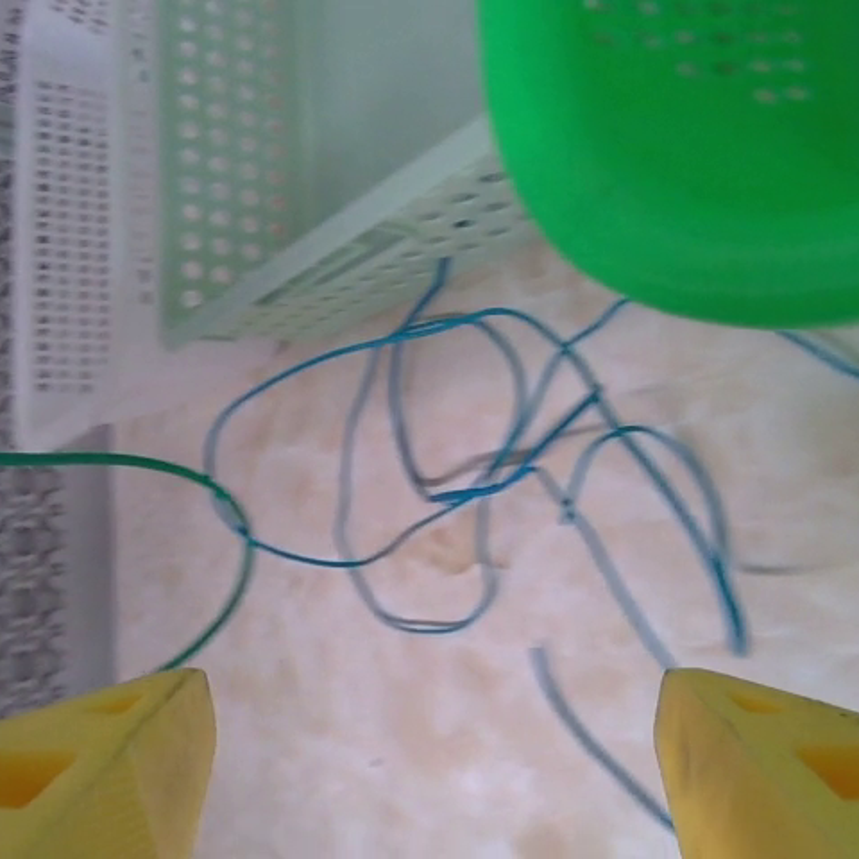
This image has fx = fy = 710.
Q: Please say whether the white basket at <317, 142> appears left or right of the bright green basket at <743, 161> in the photo.
A: Left.
Q: Seen from the camera, does the white basket at <317, 142> have to move closer or farther to get over to the bright green basket at <743, 161>?
A: Closer.
